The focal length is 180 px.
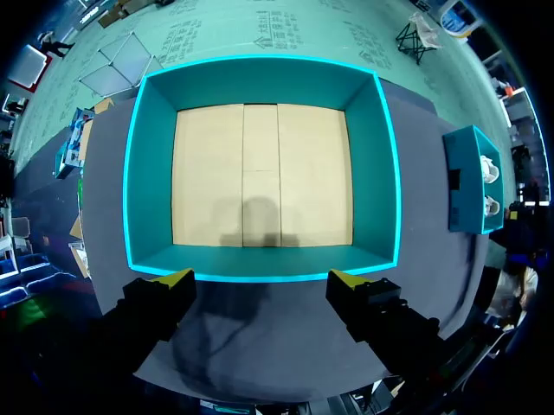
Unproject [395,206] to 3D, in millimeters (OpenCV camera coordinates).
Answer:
(166, -1, 203)

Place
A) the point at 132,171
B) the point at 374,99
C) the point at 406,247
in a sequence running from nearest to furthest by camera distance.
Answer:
the point at 132,171 < the point at 374,99 < the point at 406,247

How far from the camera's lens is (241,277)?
0.631ft

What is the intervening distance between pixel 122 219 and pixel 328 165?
0.46 meters

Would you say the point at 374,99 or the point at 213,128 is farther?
the point at 213,128

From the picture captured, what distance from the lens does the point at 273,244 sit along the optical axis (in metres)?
0.33

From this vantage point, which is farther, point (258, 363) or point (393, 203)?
point (258, 363)

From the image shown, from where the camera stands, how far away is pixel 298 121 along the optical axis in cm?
32.3

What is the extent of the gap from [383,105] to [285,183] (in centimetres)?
21.5

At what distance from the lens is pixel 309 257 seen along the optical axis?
26.2 centimetres

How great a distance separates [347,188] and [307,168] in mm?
88

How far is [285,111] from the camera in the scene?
1.055 ft

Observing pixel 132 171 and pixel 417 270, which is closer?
pixel 132 171

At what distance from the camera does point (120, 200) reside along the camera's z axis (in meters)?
0.32

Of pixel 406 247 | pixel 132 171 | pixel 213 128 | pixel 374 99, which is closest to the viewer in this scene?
pixel 132 171

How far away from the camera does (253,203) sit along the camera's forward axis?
325 mm

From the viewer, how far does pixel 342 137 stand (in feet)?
1.07

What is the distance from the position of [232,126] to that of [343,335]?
21.07 inches

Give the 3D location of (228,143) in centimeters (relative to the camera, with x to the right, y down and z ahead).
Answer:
(-7.8, -11.8, 32.0)

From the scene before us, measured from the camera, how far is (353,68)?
0.19 m

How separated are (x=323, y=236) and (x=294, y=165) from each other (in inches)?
5.57

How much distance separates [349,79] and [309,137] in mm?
139

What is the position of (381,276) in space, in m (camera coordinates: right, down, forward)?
(0.259, 0.162, 0.348)
